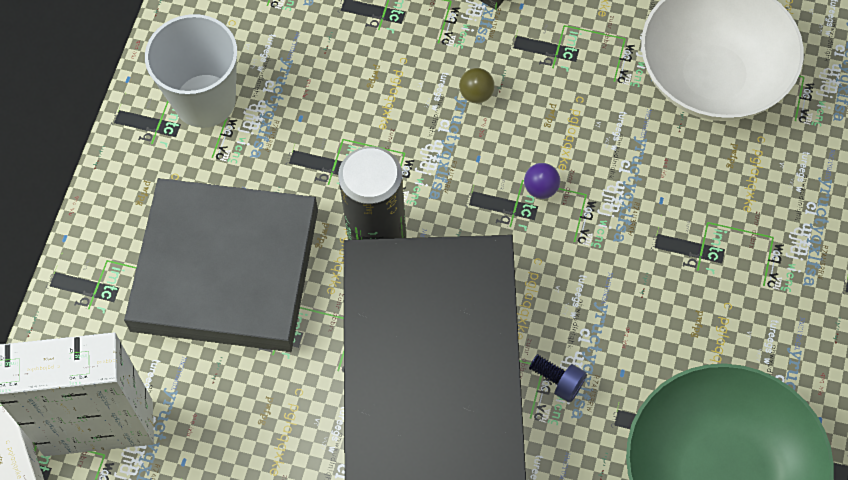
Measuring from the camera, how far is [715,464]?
1.31 metres

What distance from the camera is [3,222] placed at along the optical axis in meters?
2.10

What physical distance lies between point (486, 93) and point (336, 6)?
18.4cm

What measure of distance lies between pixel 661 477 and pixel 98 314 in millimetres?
513

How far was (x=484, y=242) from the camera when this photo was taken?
134.1 centimetres

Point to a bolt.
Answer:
(560, 377)

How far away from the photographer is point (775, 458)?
51.79 inches

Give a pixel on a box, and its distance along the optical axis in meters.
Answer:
(222, 265), 1.371 meters

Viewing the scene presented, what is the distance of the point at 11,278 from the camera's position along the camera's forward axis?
2.06 m

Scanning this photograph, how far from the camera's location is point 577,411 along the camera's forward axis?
1.34 metres

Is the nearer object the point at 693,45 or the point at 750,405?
the point at 750,405

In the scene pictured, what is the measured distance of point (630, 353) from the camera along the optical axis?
4.467ft

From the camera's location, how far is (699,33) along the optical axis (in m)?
1.49

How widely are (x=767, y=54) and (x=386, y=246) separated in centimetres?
41.9

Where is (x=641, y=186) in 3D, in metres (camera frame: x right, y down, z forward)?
(0.199, -0.049, 1.429)

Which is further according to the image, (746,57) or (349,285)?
(746,57)

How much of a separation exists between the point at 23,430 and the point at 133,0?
1.10 meters

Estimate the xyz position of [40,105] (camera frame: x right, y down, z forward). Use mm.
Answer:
(-535, -188, 2173)
